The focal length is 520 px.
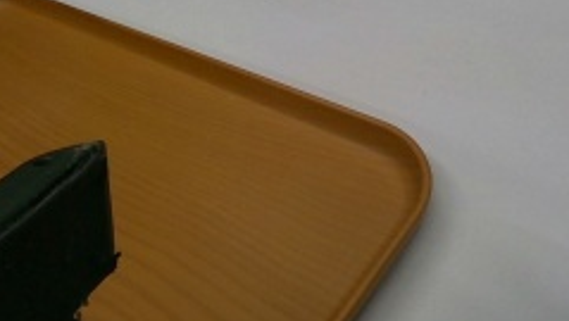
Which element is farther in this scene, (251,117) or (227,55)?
(227,55)

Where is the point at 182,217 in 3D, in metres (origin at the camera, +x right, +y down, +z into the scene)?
(-0.040, 0.022, 0.208)

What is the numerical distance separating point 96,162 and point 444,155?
15.8 centimetres

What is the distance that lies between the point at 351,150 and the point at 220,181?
0.055 metres

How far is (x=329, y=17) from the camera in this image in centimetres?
29.3

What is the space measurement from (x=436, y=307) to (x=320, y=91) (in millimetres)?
119

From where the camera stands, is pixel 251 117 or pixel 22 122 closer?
pixel 251 117

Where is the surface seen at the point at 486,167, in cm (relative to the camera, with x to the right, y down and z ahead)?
(7.9, 0.3, 19.9)

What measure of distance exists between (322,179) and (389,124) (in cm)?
3.5

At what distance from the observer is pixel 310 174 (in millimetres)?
210

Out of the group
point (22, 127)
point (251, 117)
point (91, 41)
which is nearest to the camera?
point (251, 117)

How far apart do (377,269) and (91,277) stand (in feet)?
0.348

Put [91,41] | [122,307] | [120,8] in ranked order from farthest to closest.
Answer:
1. [120,8]
2. [91,41]
3. [122,307]

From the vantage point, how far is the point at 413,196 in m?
0.190

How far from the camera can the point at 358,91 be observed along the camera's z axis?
24.4 cm

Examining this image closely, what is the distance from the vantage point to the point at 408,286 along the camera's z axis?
17.2 centimetres

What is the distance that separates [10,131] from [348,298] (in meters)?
0.194

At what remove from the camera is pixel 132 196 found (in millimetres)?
220

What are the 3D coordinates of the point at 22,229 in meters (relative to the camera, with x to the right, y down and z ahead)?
(-0.032, 0.008, 0.065)

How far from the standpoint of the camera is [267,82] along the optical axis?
0.245 metres

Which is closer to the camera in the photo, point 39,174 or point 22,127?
point 39,174

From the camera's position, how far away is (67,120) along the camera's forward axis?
0.865 ft

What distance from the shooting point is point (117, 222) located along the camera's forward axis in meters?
0.212
